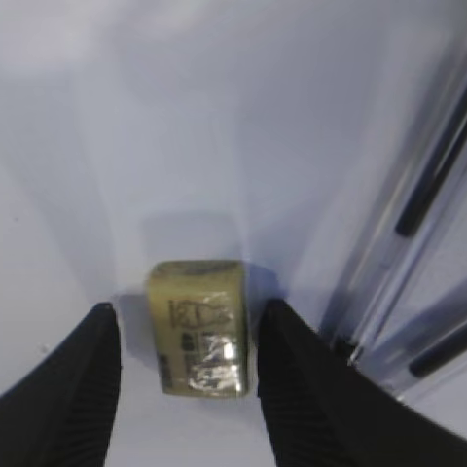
Question: The eraser at (199, 332): how wide?
Answer: About 2.3 centimetres, judging by the image.

Question: Camera distance of the eraser at (199, 332)?
Answer: It's about 11.2 centimetres away.

Question: Measure the eraser at (199, 332) for me, longest side.
Answer: close to 3.4 centimetres

Question: Distance from the pen at (433, 195) to the eraser at (199, 332)?
Answer: roughly 5.9 centimetres

